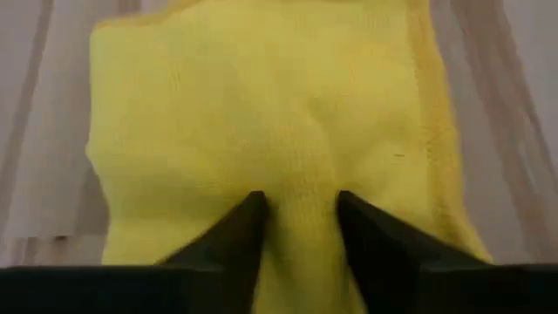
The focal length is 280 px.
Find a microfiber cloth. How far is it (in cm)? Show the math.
Position in the image: (272, 96)
Edges: (90, 158), (458, 154)
Span in pixels = sqrt((458 - 90)**2 + (158 - 154)**2) = 368 px
Real span ~ 15.0 cm
Distance = focal length * real span / span in pixels = 280 * 15.0 / 368 = 11.4 cm
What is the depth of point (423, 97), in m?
0.12
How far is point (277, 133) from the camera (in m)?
0.11
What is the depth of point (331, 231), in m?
0.10
